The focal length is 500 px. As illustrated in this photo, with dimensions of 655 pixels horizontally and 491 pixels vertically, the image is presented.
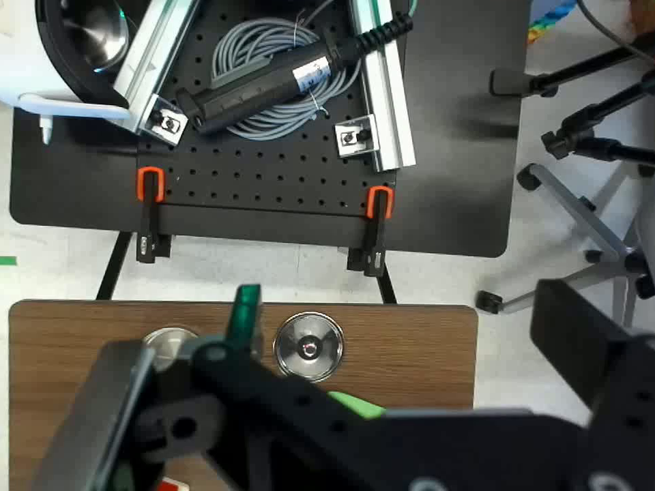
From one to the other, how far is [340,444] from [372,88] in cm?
51.6

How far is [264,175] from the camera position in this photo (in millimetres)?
574

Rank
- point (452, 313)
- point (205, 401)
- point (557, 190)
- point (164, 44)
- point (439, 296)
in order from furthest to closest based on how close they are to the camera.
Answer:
point (439, 296) > point (557, 190) > point (452, 313) > point (164, 44) > point (205, 401)

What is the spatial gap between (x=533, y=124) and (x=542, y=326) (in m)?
1.332

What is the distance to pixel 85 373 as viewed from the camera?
648 mm

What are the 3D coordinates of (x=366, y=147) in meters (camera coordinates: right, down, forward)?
(0.043, -0.110, 0.565)

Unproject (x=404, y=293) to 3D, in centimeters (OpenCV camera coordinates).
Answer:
(20.7, 12.9, 134.5)

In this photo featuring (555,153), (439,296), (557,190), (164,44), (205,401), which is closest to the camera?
(205,401)

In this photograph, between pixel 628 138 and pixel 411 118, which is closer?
pixel 411 118

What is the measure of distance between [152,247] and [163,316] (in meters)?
0.138

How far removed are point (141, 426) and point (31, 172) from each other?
0.559 metres

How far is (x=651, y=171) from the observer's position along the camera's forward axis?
55.12 inches

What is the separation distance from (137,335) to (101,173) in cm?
21.8

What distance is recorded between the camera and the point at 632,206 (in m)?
1.401

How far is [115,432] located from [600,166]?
1536 millimetres

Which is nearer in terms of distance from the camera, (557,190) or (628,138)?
(557,190)

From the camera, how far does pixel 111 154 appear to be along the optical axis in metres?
0.565

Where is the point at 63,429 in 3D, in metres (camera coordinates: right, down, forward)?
(-0.047, 0.033, 0.089)

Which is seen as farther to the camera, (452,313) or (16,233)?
(16,233)

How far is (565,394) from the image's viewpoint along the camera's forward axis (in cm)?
141.5

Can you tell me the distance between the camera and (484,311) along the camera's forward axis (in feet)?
4.482

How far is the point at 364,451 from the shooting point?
0.076 m

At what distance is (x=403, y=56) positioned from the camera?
1.924 ft
